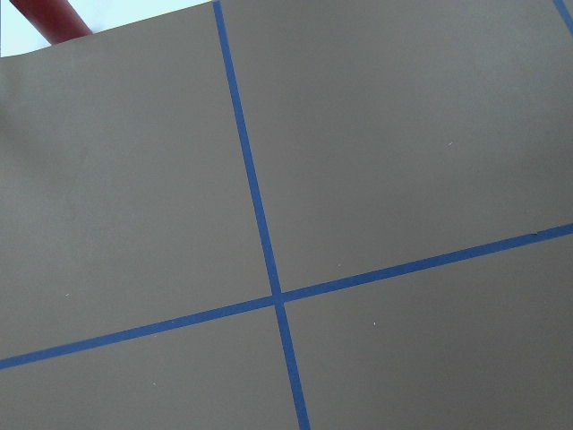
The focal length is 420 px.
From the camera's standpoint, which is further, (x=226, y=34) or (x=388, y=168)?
(x=226, y=34)

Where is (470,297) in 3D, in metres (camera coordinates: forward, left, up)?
(0.413, -0.183, -0.081)

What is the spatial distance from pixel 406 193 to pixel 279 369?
0.747 ft

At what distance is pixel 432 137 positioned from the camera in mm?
464

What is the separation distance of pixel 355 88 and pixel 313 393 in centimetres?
34.1

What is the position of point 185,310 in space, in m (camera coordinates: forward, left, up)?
(0.443, 0.107, -0.100)

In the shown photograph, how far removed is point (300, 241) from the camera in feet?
1.473

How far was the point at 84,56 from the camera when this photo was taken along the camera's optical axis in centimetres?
55.5

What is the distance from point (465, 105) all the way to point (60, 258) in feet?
1.621

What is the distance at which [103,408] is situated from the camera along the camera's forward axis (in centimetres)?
42.5

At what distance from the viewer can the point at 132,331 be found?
1.456 ft

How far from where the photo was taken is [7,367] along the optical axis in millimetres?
448

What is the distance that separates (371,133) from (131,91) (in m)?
0.306

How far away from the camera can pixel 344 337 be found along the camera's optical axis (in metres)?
0.417

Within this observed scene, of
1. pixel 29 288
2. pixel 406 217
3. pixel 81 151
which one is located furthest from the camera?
pixel 81 151

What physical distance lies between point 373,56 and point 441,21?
0.095 metres

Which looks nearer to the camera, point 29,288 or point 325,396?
point 325,396

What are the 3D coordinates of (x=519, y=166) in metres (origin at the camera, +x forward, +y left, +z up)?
(0.444, -0.249, 0.054)

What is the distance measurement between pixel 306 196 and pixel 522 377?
0.274m

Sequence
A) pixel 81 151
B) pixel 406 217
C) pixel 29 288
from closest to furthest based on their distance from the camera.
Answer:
pixel 406 217
pixel 29 288
pixel 81 151

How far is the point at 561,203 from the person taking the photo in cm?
42.7

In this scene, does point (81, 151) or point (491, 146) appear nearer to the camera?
point (491, 146)

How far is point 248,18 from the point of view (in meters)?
0.540
